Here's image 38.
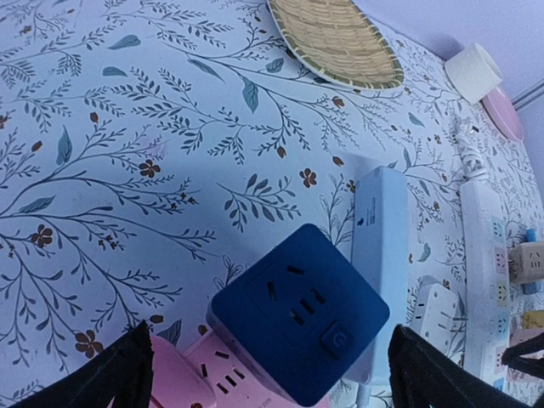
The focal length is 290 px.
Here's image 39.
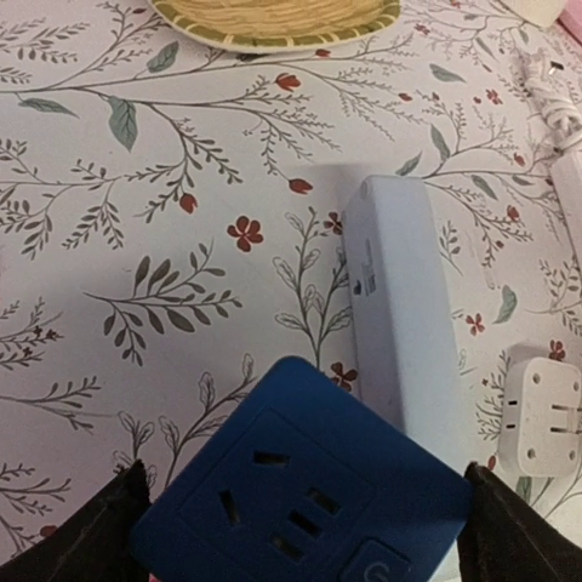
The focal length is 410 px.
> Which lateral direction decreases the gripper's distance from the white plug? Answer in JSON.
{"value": "right"}
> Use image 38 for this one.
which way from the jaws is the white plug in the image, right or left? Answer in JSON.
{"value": "right"}
